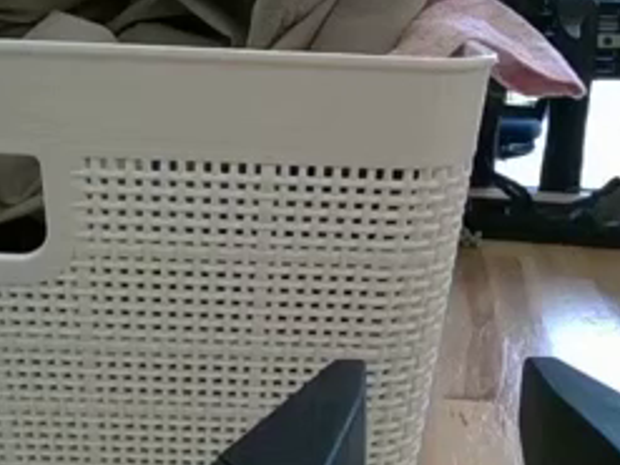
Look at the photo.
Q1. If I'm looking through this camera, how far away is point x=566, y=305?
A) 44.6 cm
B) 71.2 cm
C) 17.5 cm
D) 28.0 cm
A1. B)

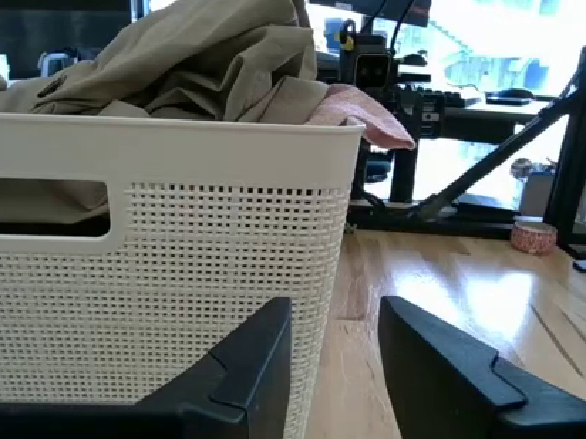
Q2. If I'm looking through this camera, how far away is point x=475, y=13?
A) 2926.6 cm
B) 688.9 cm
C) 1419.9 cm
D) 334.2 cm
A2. D)

